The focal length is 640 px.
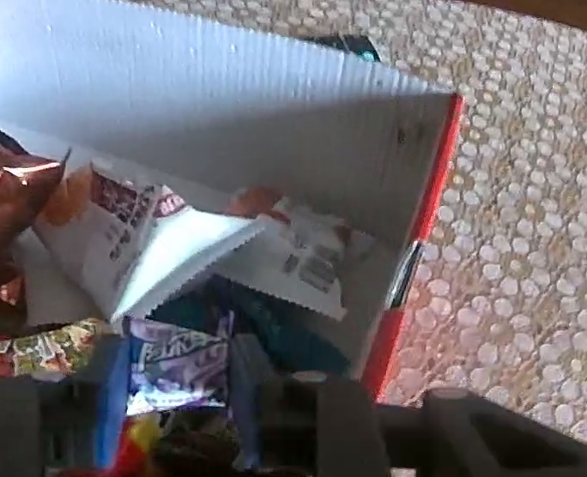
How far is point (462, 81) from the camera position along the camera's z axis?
439mm

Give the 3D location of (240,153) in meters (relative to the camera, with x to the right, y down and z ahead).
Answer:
(-0.026, -0.043, 0.322)

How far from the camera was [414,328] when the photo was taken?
1.020ft

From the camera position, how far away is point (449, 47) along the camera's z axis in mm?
465

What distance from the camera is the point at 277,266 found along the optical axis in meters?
0.26

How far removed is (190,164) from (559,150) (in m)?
0.24

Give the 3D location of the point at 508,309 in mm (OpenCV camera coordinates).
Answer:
(114, 37, 322)

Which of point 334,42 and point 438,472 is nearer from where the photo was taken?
point 438,472

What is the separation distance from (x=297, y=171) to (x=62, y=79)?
0.14 m

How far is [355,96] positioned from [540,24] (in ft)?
1.04

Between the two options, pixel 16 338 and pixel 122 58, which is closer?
pixel 16 338

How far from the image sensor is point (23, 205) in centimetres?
28.4

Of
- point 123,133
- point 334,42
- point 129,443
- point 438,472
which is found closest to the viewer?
point 438,472

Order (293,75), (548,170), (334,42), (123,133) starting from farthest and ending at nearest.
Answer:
(334,42) → (548,170) → (123,133) → (293,75)

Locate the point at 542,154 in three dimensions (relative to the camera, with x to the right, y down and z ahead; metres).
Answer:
(0.166, -0.052, 0.398)

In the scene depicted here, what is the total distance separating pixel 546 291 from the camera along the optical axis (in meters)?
0.33

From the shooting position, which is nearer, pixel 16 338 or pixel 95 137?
pixel 16 338

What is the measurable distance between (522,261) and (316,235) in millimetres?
134

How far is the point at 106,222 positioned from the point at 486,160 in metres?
0.24

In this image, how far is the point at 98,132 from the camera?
0.35 metres

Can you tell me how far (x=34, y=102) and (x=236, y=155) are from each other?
131 mm

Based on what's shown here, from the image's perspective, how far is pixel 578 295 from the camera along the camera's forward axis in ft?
1.09

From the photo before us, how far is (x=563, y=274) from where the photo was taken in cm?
33.9
